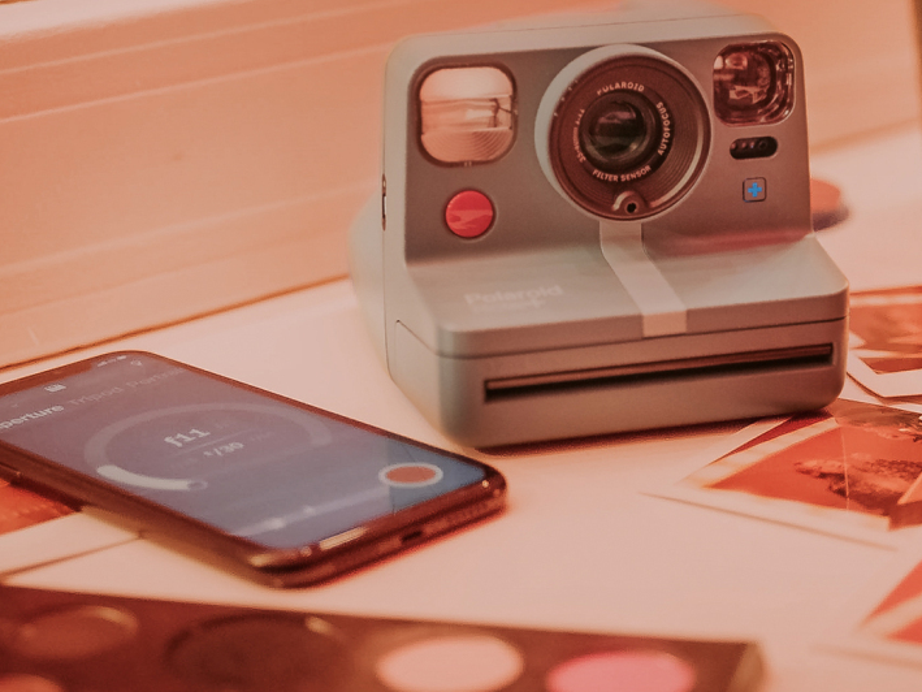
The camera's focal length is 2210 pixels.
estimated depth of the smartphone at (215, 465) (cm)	51.8
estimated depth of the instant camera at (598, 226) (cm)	56.5
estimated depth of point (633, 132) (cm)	57.0
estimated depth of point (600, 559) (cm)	49.6
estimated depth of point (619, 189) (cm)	56.6
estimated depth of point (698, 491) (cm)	52.3
